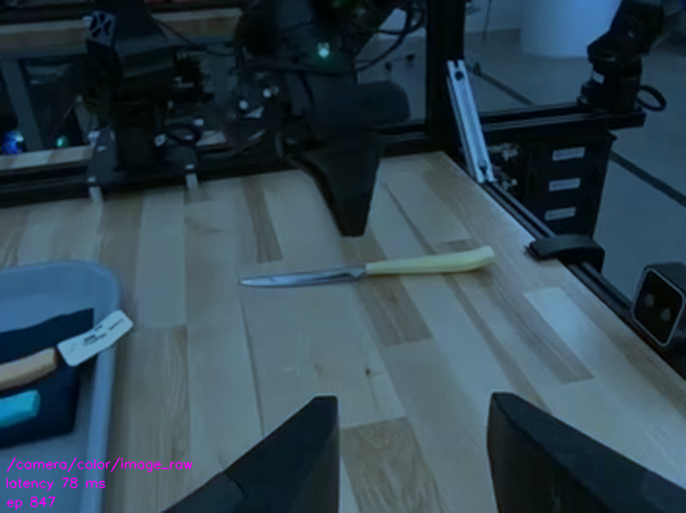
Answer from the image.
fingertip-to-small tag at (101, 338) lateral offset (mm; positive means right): -190
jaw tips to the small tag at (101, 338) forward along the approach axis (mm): 302
